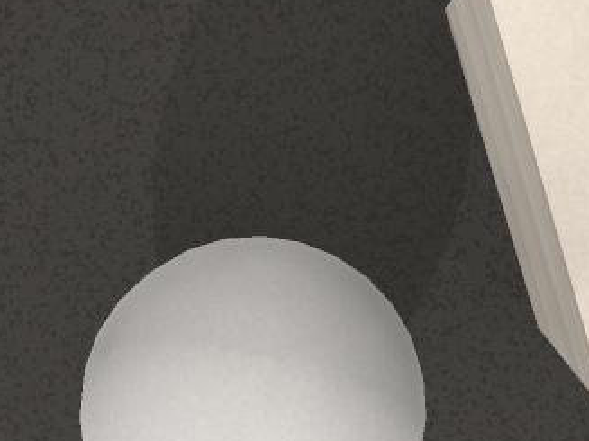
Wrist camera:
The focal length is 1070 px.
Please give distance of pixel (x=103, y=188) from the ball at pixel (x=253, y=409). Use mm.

about 71 millimetres

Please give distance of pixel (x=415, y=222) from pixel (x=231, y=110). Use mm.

about 40 millimetres

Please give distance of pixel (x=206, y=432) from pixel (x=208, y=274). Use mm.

about 25 millimetres

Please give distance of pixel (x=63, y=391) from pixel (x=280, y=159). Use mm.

about 62 millimetres

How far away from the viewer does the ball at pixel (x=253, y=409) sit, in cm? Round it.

about 15 centimetres

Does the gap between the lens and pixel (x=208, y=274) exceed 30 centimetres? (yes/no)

no

